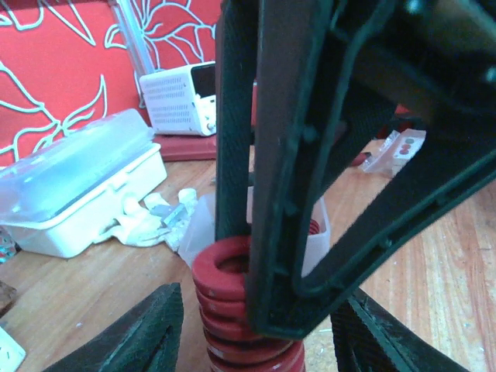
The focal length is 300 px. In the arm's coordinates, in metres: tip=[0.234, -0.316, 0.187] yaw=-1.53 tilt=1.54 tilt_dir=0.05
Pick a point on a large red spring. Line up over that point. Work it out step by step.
Large red spring: at (235, 349)
Going straight down, the gripper lands at: (255, 295)
Offset right in the picture: about -0.004 m
Offset up in the picture: about -0.021 m
Picture right, in the arm's axes = (cos(yaw), sin(yaw)) = (cos(-1.53), sin(-1.53)) = (0.041, -0.999)
Picture up, in the arm's axes = (-sin(yaw), cos(yaw)) = (0.999, 0.041)
Move = offset right * picture right + offset up * picture up = -0.004 * (0.041, -0.999) + (-0.021) * (0.999, 0.041) = (-0.021, 0.003) m
Target = tip + move = (0.234, -0.316) + (-0.021, 0.003) = (0.213, -0.313) m
Distance to move = sqrt((-0.021)^2 + 0.003^2) = 0.021 m
Lined up already (within 0.02 m)? 0.021 >= 0.02, so no
